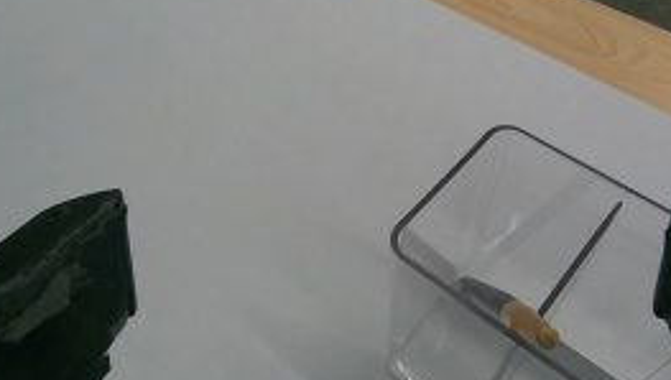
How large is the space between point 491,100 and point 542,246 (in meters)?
0.142

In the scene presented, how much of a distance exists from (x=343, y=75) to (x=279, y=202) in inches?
3.90

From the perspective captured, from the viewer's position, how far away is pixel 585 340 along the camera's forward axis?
22.3cm

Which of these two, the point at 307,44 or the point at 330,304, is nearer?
the point at 330,304

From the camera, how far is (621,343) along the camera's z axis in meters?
0.215

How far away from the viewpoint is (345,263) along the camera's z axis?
262mm

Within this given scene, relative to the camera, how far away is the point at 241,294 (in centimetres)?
25.6

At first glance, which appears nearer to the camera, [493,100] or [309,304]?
[309,304]

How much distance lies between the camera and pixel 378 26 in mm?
364

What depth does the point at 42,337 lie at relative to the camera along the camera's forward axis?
0.067 m

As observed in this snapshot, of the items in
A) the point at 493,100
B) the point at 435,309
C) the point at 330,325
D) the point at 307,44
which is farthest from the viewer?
the point at 307,44

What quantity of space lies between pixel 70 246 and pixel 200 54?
0.306m

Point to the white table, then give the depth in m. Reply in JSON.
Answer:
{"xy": [118, 82], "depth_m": 0.347}

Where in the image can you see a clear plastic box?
(514, 251)

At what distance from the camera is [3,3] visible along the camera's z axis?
404 mm

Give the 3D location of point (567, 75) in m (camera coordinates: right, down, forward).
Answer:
(0.138, -0.068, 0.326)

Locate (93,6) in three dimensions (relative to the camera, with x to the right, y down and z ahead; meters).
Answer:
(-0.174, -0.132, 0.396)

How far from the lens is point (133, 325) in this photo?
25.1cm

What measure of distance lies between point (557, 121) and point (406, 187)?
3.79 inches
